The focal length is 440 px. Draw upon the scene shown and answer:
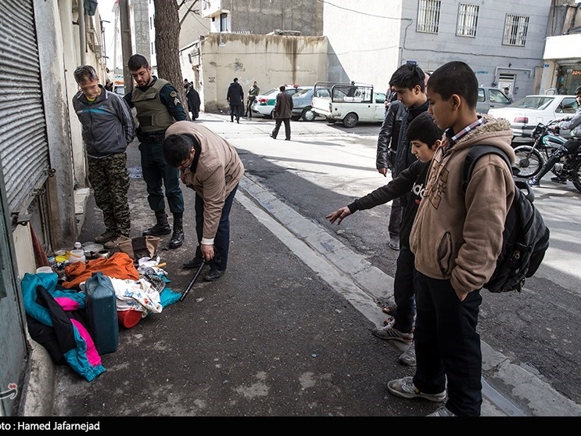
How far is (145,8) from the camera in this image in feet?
139

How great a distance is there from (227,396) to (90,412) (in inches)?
29.0

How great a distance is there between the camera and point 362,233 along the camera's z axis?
5546 millimetres

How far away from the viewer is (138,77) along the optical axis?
4585mm

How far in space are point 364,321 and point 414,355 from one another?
0.58 m

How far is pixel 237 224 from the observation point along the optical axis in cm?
564

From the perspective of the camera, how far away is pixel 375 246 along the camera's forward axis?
5.14m

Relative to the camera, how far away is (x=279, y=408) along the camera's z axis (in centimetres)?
247

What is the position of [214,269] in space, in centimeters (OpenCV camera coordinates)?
(-70, 48, 406)

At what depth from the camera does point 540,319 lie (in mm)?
3636

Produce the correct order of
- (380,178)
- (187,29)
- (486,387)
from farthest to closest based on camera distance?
1. (187,29)
2. (380,178)
3. (486,387)

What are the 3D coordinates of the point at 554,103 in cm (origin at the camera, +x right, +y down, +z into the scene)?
(761, -330, 1283)

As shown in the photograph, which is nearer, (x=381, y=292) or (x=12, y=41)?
(x=12, y=41)

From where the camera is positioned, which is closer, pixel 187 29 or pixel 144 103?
pixel 144 103

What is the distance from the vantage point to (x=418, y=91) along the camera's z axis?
375cm

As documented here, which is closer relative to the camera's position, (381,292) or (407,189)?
(407,189)

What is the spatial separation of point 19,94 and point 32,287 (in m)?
1.64

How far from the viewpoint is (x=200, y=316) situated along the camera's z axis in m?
3.41

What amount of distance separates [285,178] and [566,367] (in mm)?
6186

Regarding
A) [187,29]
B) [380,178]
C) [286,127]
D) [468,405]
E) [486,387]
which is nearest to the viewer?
[468,405]

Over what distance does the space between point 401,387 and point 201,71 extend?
1013 inches

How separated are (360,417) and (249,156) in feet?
29.4

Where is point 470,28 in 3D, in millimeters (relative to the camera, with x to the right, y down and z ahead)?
(9064, -9540, 22354)
